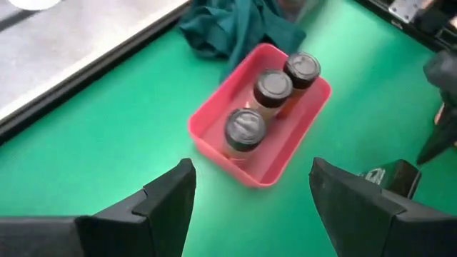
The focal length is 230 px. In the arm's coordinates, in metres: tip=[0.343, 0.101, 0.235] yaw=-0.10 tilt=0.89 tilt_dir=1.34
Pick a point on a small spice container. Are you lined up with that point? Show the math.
Small spice container: pixel (272, 91)
Where the gripper would land if it went straight down: (211, 230)
Gap right in the image ≈ 0.053 m
Gap up in the image ≈ 0.133 m
Image right, in the arm's axes = (cos(yaw), sin(yaw)) = (cos(-0.10), sin(-0.10)) = (0.995, -0.100)
Image up, in the arm's axes = (-sin(yaw), cos(yaw)) = (0.100, 0.995)
Move = gap right × image right + gap up × image up = 0.053 × (0.995, -0.100) + 0.133 × (0.100, 0.995) = (0.066, 0.127) m
Target = tip + move = (0.343, 0.101) + (0.066, 0.127) = (0.409, 0.228) m
Length of the move = √(0.066² + 0.127²) = 0.143 m
Lined up (within 0.02 m)? 0.143 ≥ 0.02, so no
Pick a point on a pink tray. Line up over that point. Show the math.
Pink tray: pixel (259, 173)
Where the gripper would land if it went straight down: (211, 230)
Gap right in the image ≈ 0.066 m
Gap up in the image ≈ 0.076 m
Image right, in the arm's axes = (cos(yaw), sin(yaw)) = (cos(-0.10), sin(-0.10)) = (0.995, -0.100)
Image up, in the arm's axes = (-sin(yaw), cos(yaw)) = (0.100, 0.995)
Move = gap right × image right + gap up × image up = 0.066 × (0.995, -0.100) + 0.076 × (0.100, 0.995) = (0.073, 0.069) m
Target = tip + move = (0.343, 0.101) + (0.073, 0.069) = (0.416, 0.170) m
Length of the move = √(0.073² + 0.069²) = 0.100 m
Lined up before moving (within 0.02 m)? 0.100 ≥ 0.02, so no
